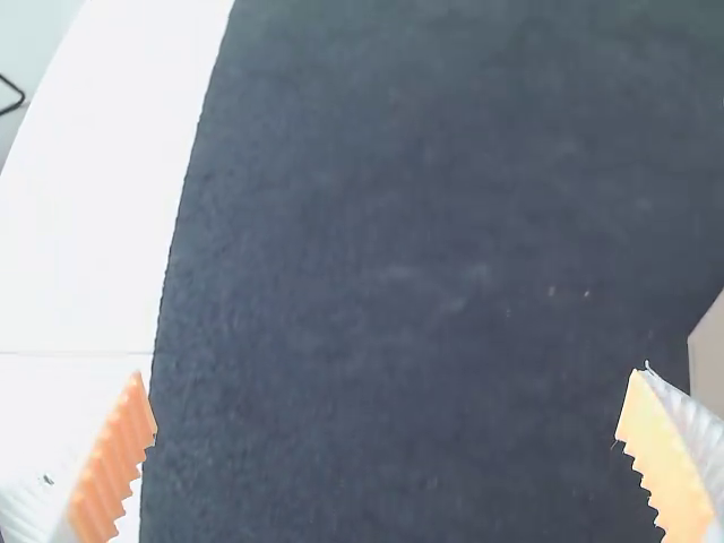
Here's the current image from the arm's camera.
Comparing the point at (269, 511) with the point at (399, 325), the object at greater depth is the point at (399, 325).
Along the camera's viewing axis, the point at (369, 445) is 38.8 centimeters out.
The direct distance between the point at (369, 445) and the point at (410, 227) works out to 16.6 centimeters.
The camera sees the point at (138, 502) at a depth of 37.4 centimeters.
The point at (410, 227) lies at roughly 46.4 centimeters from the camera.
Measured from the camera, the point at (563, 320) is 42.0 centimeters away.
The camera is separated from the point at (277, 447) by 39.0 centimeters.
